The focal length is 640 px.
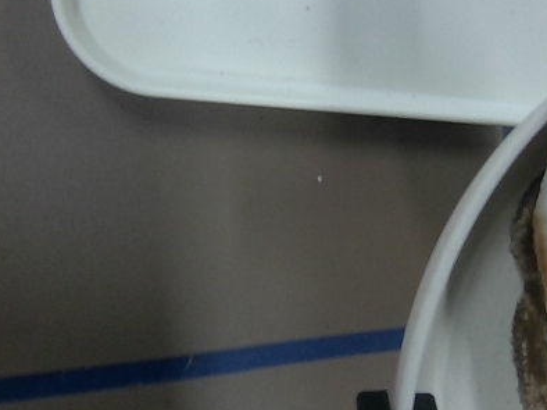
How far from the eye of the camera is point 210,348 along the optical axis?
0.262 meters

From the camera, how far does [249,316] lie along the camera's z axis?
0.262 meters

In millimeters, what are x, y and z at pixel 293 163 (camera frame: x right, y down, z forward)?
(8, -16, 255)

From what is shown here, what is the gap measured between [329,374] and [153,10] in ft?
0.527

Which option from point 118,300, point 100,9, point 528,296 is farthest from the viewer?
point 118,300

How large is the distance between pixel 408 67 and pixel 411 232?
0.069 meters

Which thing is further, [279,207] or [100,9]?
[279,207]

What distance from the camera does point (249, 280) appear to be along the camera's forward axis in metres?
0.260

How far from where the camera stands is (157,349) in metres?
0.258

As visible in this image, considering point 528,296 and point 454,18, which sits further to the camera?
point 454,18

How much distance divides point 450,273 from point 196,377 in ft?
0.417

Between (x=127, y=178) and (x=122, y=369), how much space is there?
74mm

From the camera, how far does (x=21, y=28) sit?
0.758 feet

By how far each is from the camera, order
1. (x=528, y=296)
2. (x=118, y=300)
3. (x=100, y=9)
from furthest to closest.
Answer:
(x=118, y=300) > (x=100, y=9) > (x=528, y=296)

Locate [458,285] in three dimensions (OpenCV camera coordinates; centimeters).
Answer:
(5.4, 2.4, 18.5)

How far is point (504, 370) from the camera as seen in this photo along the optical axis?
18.6 centimetres

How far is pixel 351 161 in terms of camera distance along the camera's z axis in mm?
259

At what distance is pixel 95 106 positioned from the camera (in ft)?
0.785

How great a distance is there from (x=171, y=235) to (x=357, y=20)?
11.0cm

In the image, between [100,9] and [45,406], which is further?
[45,406]

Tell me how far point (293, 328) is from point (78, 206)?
0.096 meters

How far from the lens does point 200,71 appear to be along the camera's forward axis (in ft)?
0.785

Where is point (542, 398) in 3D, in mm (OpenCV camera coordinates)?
(75, 54, 174)
